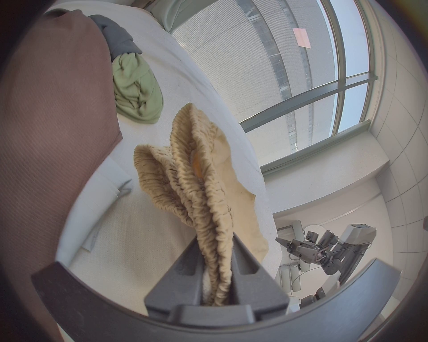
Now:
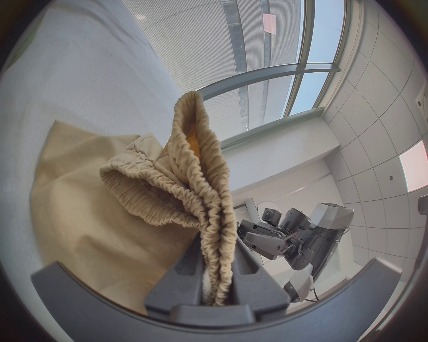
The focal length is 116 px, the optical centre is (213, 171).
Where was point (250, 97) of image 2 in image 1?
[297, 117]
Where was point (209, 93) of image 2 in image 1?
[261, 120]
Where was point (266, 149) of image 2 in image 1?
[316, 170]
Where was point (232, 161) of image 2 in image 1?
[281, 181]
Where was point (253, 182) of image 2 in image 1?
[302, 203]
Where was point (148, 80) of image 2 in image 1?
[224, 124]
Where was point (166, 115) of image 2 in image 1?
[238, 151]
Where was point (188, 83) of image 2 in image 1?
[242, 112]
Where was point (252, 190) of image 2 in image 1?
[300, 211]
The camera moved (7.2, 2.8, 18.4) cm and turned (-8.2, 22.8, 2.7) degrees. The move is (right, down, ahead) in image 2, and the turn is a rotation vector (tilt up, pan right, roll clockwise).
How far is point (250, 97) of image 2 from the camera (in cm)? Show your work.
Same point in image 1: (297, 117)
Lens distortion: too large to triangulate
Depth ≈ 138.4 cm
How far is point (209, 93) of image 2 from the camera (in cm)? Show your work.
Same point in image 1: (261, 120)
Lens distortion: too large to triangulate
Depth ≈ 113.9 cm
